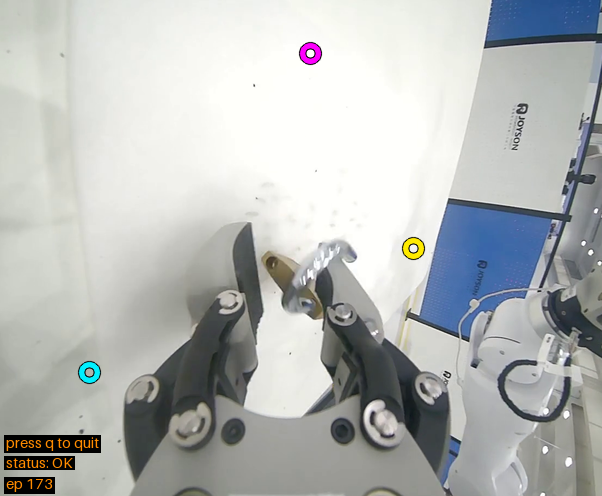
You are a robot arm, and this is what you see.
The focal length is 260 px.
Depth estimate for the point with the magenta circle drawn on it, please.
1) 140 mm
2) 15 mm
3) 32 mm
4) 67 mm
1

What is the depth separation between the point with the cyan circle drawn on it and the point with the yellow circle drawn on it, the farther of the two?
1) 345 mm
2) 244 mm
1

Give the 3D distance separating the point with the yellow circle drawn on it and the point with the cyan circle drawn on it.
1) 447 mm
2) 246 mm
1

